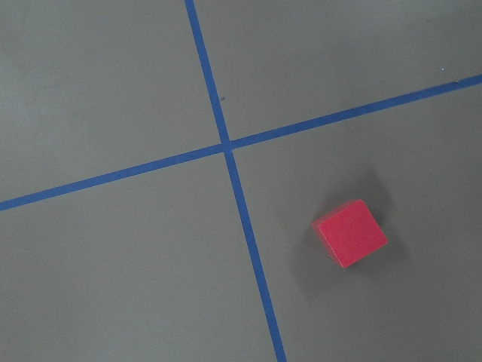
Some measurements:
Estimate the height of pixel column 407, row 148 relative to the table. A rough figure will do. 0 cm.
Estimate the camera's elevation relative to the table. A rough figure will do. 40 cm.
